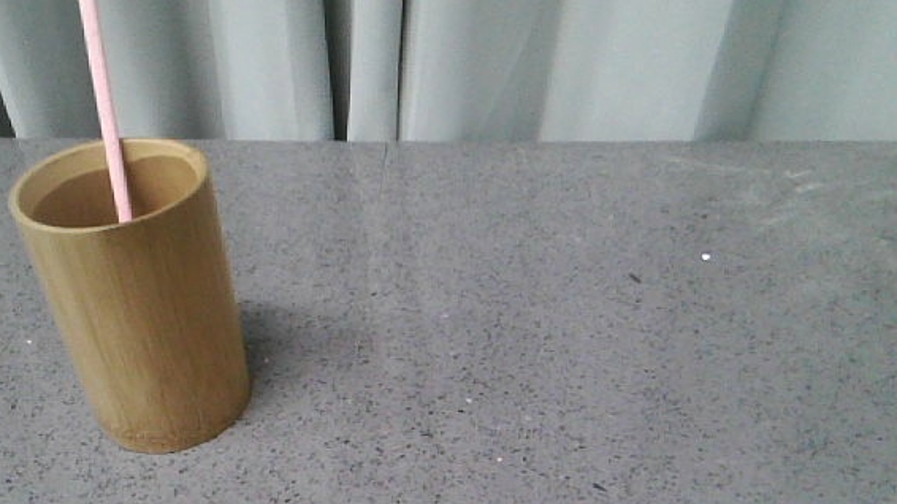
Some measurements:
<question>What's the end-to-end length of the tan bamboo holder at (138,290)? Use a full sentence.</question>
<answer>The estimated length of the tan bamboo holder at (138,290) is 14.8cm.</answer>
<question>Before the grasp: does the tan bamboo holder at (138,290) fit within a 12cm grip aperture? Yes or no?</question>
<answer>yes</answer>
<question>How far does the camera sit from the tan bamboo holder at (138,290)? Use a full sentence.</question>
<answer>In this image, the depth of the tan bamboo holder at (138,290) is roughly 31.7cm.</answer>
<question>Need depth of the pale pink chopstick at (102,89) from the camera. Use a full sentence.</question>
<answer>The distance between the lens and the pale pink chopstick at (102,89) is 34.3cm.</answer>
